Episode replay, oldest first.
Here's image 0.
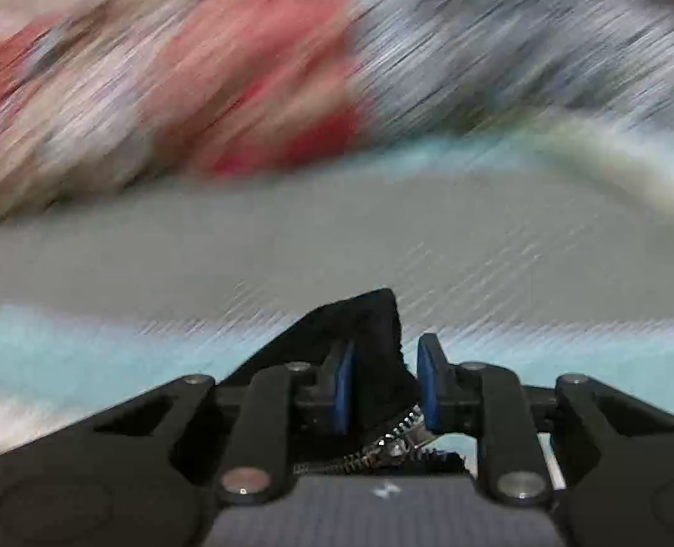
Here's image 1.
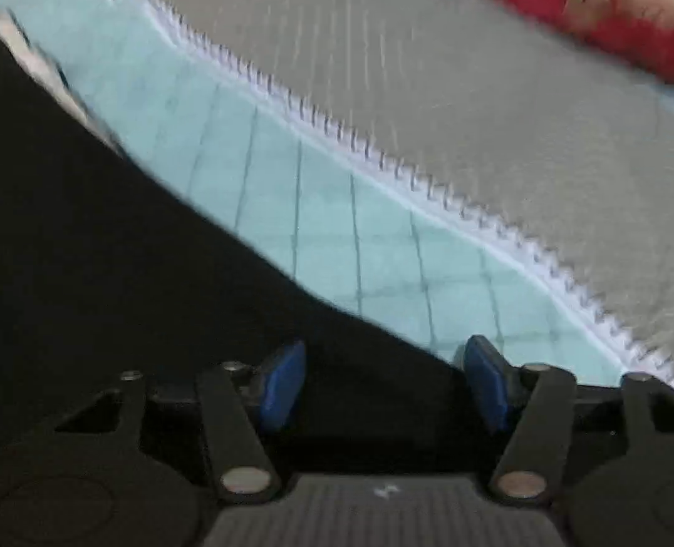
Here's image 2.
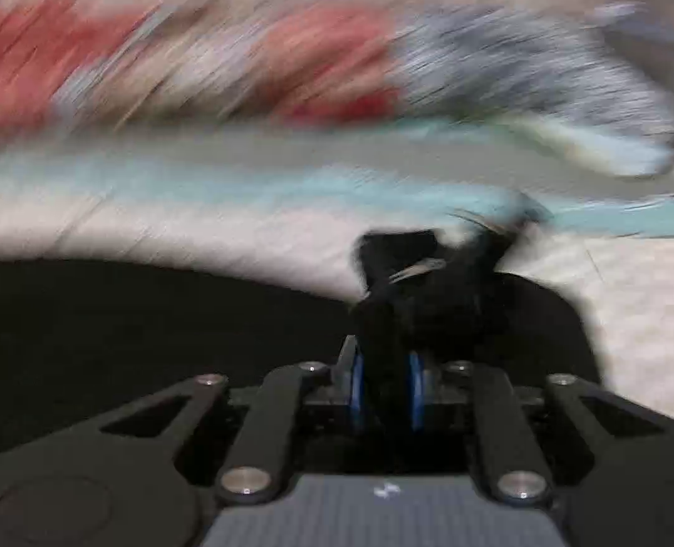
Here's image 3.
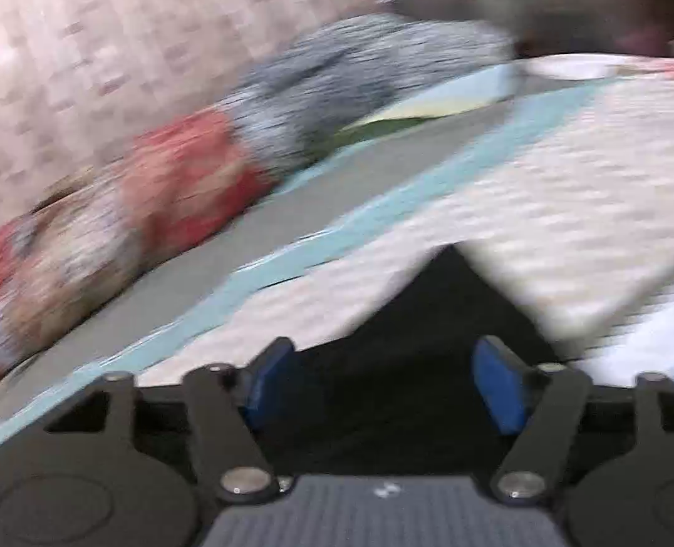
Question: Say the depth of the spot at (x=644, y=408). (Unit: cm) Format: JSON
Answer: {"answer_cm": 6.8}

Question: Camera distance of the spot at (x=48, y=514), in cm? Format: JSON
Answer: {"answer_cm": 4.7}

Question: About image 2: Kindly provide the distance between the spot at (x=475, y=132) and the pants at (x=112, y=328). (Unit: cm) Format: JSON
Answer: {"answer_cm": 58.5}

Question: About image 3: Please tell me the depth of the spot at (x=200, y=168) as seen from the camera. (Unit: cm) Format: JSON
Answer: {"answer_cm": 73.3}

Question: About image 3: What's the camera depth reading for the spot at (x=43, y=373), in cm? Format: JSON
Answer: {"answer_cm": 65.9}

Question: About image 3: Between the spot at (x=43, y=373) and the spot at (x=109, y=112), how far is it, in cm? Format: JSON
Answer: {"answer_cm": 88.0}

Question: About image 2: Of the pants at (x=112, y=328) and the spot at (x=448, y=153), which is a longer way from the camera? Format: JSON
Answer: {"answer": "spot at (x=448, y=153)"}

